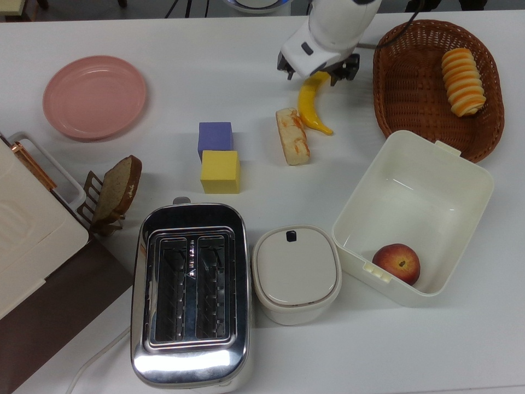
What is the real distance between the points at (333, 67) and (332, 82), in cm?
12.3
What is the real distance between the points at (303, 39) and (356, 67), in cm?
15.4
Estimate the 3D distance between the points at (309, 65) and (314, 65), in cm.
0.9
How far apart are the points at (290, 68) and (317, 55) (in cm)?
16.0
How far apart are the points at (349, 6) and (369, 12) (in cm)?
3.3
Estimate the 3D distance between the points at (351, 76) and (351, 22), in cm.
25.2
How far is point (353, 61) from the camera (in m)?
0.881
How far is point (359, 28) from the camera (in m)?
0.694
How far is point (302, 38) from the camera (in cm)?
76.1
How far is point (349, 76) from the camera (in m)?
0.924
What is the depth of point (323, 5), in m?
0.676
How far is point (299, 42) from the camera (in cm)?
76.1
